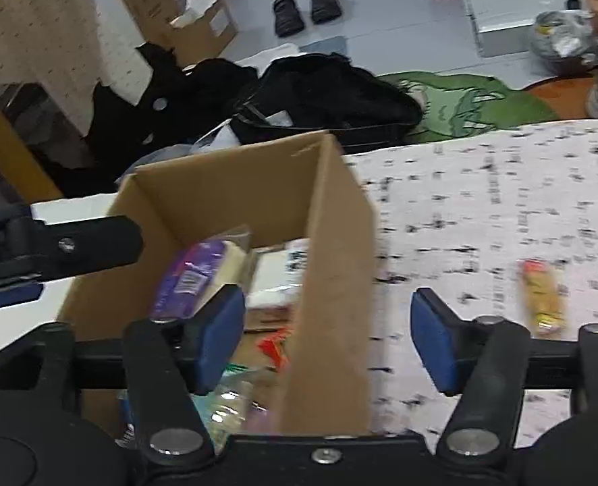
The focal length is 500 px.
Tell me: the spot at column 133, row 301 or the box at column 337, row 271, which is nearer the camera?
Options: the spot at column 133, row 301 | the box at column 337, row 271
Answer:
the box at column 337, row 271
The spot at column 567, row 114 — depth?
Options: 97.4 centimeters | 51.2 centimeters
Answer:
97.4 centimeters
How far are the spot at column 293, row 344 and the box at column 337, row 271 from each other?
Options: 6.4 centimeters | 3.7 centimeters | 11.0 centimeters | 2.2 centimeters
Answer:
6.4 centimeters
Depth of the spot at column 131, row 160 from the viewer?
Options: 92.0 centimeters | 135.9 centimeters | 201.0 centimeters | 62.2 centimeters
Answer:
135.9 centimeters
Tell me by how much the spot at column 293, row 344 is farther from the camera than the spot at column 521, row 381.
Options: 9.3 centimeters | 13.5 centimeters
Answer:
13.5 centimeters
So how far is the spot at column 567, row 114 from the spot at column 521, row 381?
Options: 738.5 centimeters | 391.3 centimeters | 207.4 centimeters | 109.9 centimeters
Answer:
109.9 centimeters
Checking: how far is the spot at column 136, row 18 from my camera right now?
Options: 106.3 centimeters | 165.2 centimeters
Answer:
165.2 centimeters
